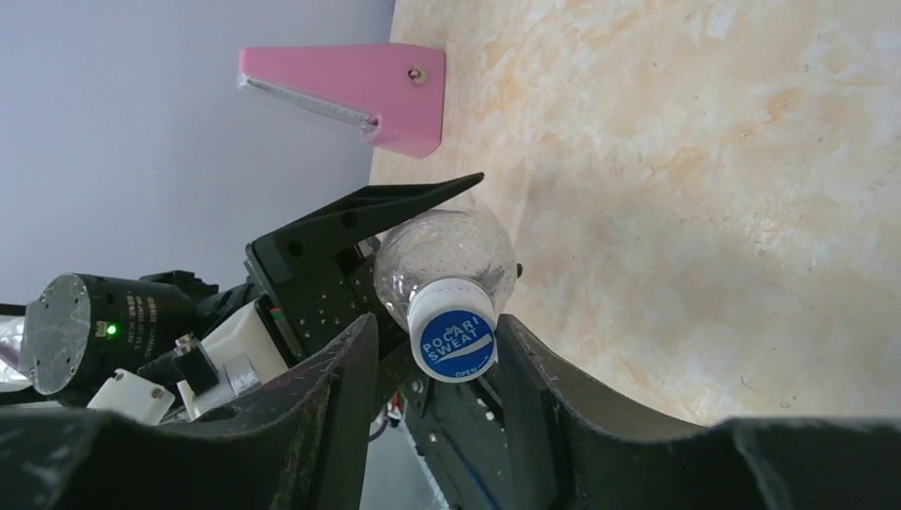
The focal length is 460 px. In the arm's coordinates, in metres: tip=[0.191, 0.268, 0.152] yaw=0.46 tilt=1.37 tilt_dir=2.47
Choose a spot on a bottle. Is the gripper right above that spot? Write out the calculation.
Bottle: pixel (445, 259)
Where the gripper would land: (713, 333)
Offset right in the image ≈ -0.032 m
Offset up in the image ≈ 0.028 m
Image right, in the arm's axes = (cos(yaw), sin(yaw)) = (cos(0.46), sin(0.46)) = (0.896, 0.444)
Image up, in the arm's axes = (-sin(yaw), cos(yaw)) = (-0.444, 0.896)
Move = offset right · image right + offset up · image up = -0.032 · (0.896, 0.444) + 0.028 · (-0.444, 0.896) = (-0.041, 0.011) m
New position = tip + move = (0.191, 0.268) + (-0.041, 0.011) = (0.150, 0.279) m
Distance to move = √((-0.041)² + 0.011²) = 0.042 m
Lined up (within 0.02 m)? 0.042 ≥ 0.02, so no
